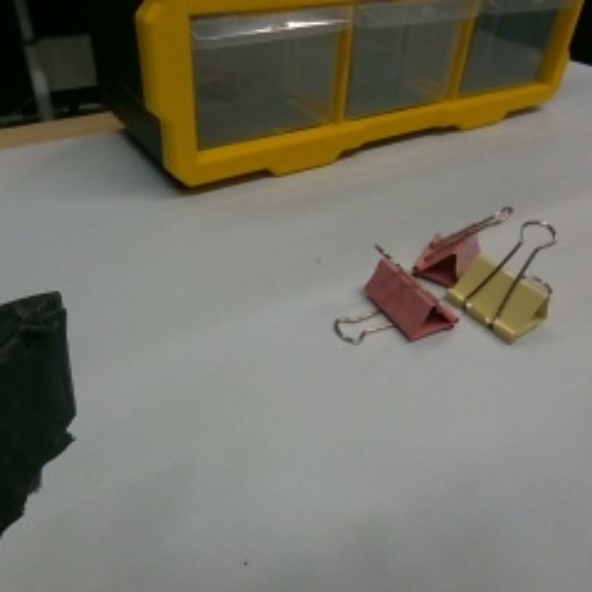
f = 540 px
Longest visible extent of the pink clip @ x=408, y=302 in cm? 4.3
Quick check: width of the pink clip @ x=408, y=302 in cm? 2.3
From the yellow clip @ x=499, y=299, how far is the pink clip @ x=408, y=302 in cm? 4.6
